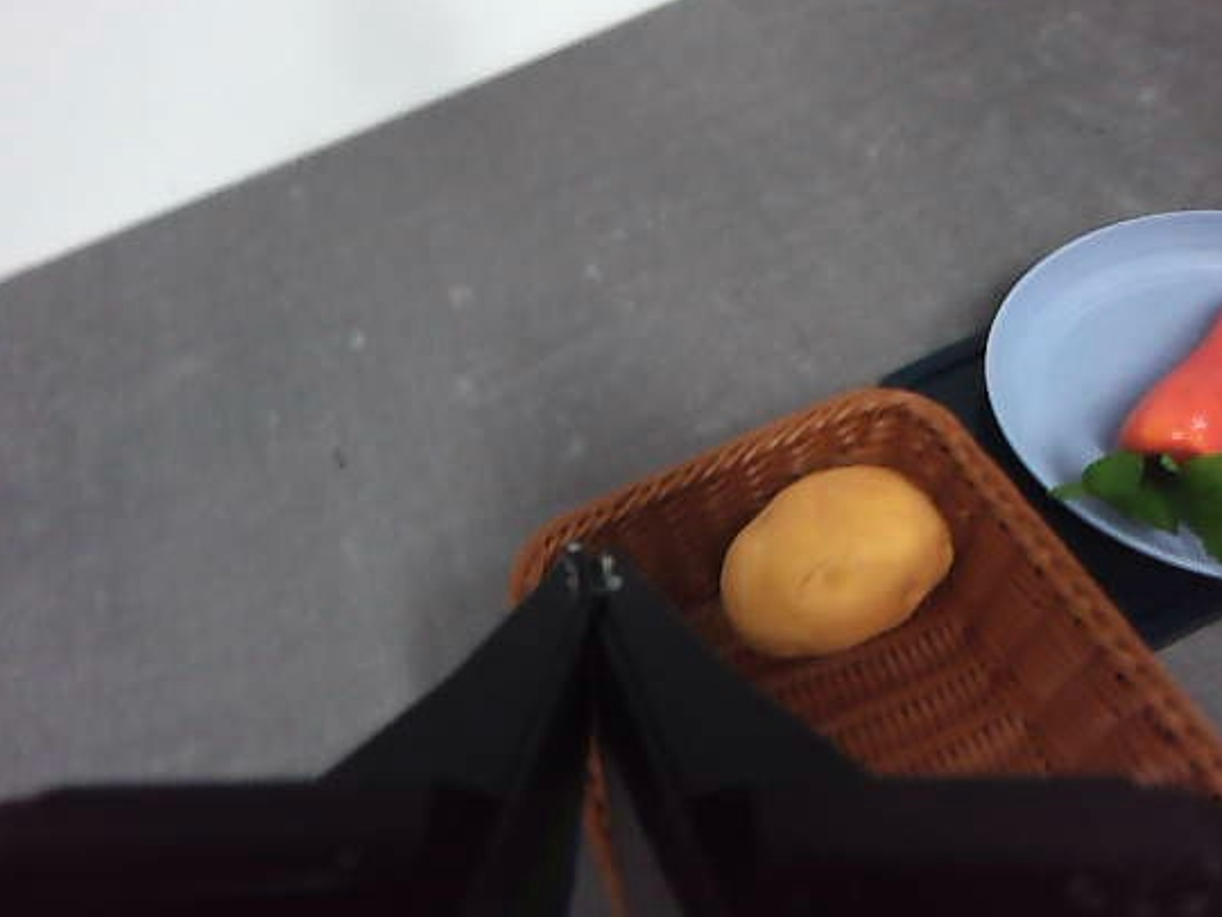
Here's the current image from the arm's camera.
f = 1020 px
> Could the gripper sweep through the whole right half of the photo and hit the yellow-brown potato?
yes
> Suppose a gust pushed the carrot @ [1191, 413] leftward in the camera's view. Would that bring it nearer to the yellow-brown potato side to side?
yes
